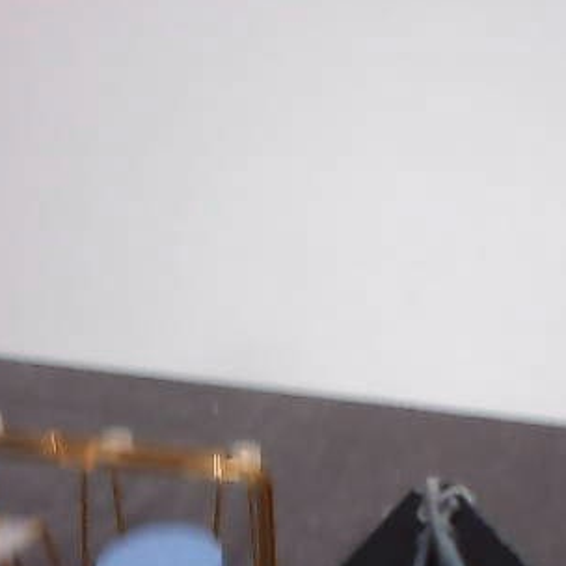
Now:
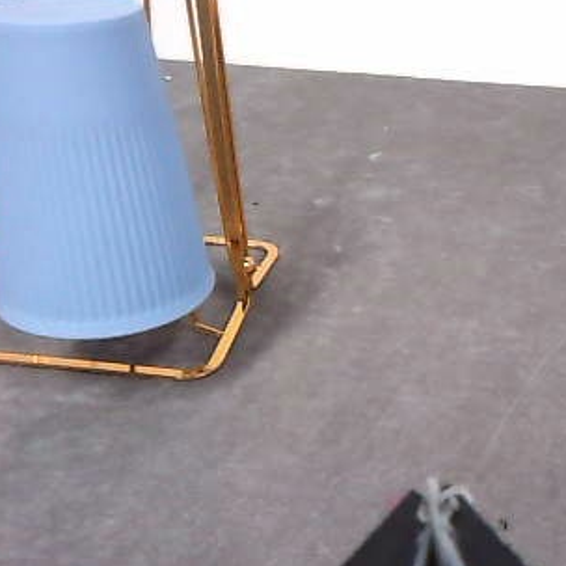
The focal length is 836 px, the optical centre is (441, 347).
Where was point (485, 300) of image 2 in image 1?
out of view
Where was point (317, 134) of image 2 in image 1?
[337, 479]
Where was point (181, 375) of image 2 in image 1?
out of view
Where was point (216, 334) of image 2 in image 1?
out of view
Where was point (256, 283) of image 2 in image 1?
out of view
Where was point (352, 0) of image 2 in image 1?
[371, 340]
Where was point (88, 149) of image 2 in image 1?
out of view
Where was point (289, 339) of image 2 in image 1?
out of view
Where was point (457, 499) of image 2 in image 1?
on the gripper
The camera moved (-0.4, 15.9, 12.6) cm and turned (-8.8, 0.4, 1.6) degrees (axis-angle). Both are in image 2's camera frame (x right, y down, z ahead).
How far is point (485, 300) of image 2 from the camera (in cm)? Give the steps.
Same point in image 1: out of view, so can't triangulate
Depth ≈ 42.1 cm
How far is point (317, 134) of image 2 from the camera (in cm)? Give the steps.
Same point in image 1: (337, 479)
Lens distortion: small
Without the rotation = (337, 479) rotated by (8.8, -0.4, -1.6) degrees = (334, 352)
Disparity in y = 352 − 134 = 218 px
Pixels from centre = 352 − 347 = 5 px
Depth = (focal length × move down − pixels from centre × move ahead) / disparity = (836 × 15.9 − 5 × 12.6) / 218 = (13292.4 − 63) / 218 = 13229.4 / 218 = 60.7 cm
